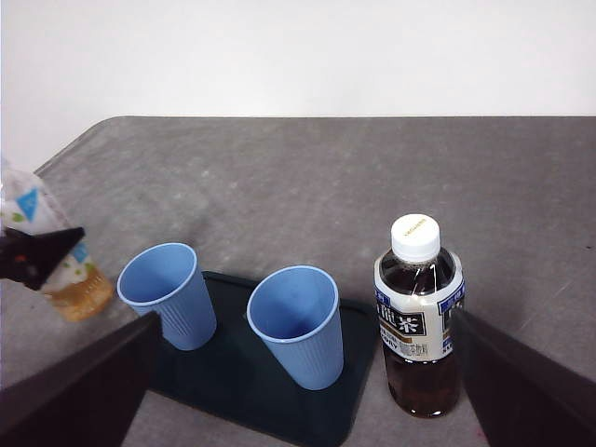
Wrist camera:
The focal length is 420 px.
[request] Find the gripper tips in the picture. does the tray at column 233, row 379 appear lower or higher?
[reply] lower
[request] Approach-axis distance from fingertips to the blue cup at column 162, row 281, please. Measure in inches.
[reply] 12.3 inches
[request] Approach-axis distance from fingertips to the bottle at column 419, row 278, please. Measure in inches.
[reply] 5.5 inches
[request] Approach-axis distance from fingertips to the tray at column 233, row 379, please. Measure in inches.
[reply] 9.7 inches
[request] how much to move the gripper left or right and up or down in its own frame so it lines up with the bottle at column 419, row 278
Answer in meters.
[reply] 0.074 meters right; 0.063 meters down
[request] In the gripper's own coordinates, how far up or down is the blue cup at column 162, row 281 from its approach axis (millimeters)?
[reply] 161 millimeters down
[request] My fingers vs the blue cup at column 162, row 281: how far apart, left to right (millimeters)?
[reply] 160 millimeters left
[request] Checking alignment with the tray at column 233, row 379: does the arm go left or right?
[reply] left
